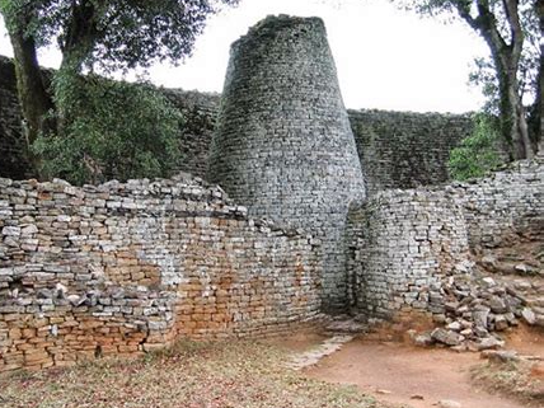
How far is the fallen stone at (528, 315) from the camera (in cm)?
943.0
